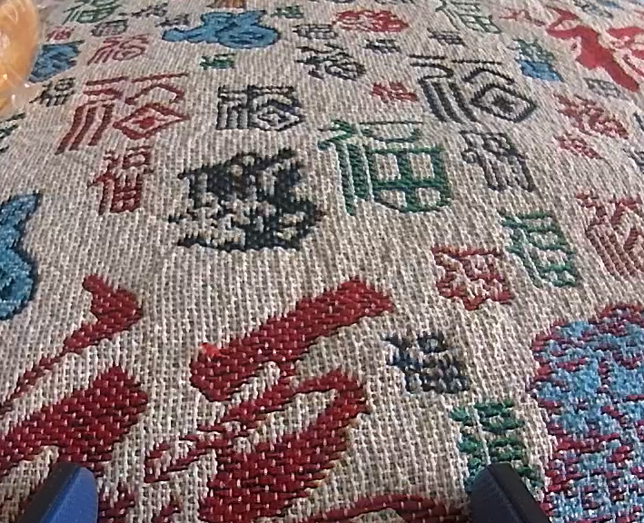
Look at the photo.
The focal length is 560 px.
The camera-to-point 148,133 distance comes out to 206 mm.
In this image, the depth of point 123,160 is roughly 193 mm.
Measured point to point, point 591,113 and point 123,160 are 205 mm apart.
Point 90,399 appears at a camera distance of 126 mm.
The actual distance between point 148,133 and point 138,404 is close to 118 mm.
